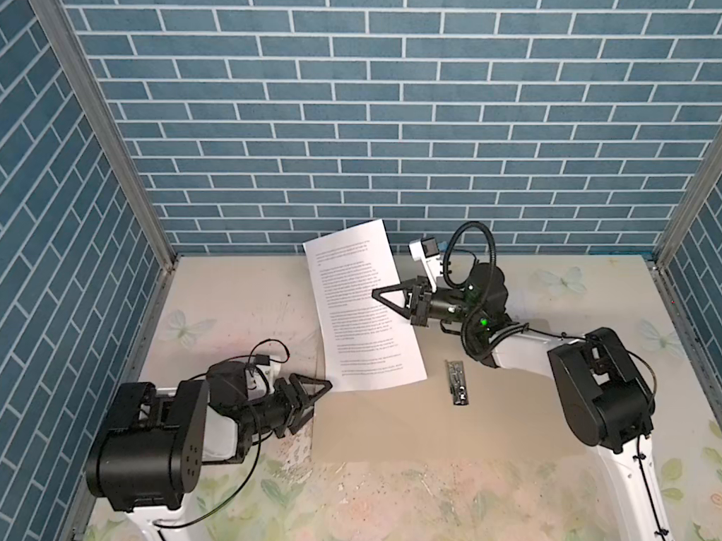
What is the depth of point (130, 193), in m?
1.116
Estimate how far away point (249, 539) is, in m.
0.838
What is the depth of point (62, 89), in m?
0.897
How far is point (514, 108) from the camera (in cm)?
98.8
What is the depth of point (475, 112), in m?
0.999
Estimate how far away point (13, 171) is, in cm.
77.5
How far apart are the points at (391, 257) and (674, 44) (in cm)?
61.4
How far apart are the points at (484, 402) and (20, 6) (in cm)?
99.9
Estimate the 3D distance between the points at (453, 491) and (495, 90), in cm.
72.2
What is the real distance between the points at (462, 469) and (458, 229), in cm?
41.5
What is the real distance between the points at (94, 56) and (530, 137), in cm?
81.4
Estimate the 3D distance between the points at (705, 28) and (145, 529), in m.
1.112
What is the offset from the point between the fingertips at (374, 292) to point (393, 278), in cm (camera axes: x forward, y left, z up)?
-0.7, -3.5, 2.5
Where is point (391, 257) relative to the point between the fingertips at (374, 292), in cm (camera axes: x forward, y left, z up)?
-1.9, -3.1, 6.1
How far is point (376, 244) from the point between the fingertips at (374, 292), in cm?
8.6
